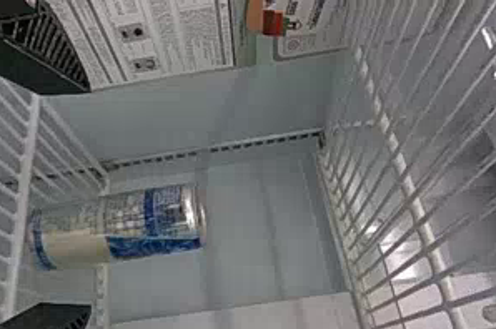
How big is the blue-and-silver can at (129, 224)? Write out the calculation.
Actual size ≈ 13.0 cm
Edge pixels: (30, 241), (203, 213)
Apparent size = √((203 - 30)² + (241 - 213)²) = 175 px
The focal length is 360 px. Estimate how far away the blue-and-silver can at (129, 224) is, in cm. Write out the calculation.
Distance = focal length × actual size / apparent size = 360 × 13.0 / 175 = 26.7 cm
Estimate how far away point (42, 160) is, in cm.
31.5
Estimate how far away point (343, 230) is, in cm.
40.1
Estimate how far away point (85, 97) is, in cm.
34.8
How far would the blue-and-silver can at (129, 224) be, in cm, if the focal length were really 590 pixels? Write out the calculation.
Distance = focal length × actual size / apparent size = 590 × 13.0 / 175 = 43.8 cm
